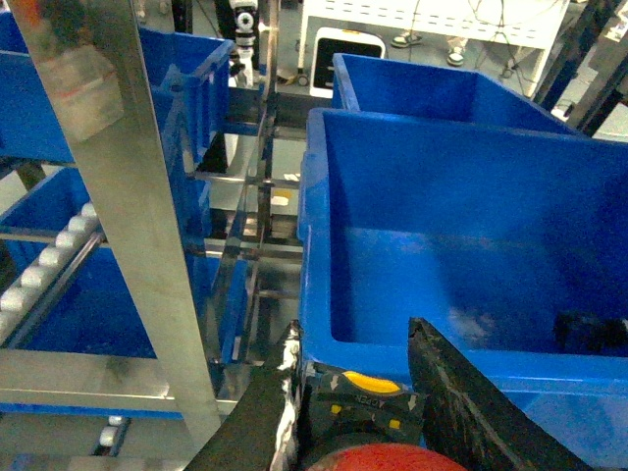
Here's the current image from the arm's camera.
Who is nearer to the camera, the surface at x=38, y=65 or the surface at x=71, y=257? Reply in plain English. The surface at x=38, y=65 is closer.
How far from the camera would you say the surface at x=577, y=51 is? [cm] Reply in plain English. 82.8 cm or so.
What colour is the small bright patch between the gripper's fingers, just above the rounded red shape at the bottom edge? The small patch is yellow.
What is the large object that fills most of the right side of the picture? It is an open blue bin.
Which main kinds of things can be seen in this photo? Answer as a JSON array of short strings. ["blue bins", "metal post", "metal rack", "white rollers", "black gripper fingers"]
